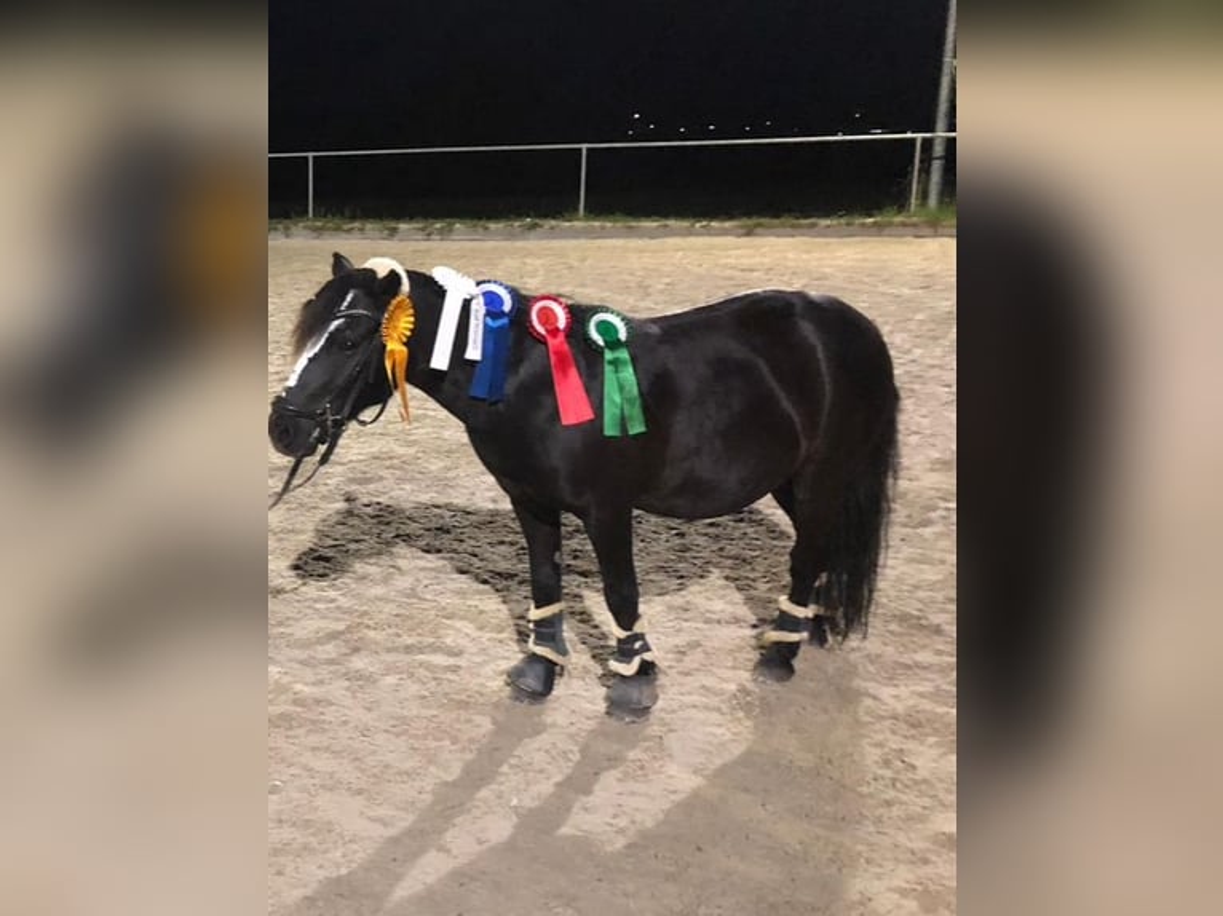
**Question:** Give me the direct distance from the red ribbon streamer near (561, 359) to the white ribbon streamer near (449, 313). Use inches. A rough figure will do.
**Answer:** 10 in

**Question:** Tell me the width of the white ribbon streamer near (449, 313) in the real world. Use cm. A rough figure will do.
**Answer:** 9 cm

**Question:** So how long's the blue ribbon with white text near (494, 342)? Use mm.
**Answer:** 260 mm

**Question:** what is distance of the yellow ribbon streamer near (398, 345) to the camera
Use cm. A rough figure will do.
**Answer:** 302 cm

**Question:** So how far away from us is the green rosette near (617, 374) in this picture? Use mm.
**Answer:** 3156 mm

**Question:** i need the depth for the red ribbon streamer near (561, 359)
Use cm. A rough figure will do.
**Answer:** 315 cm

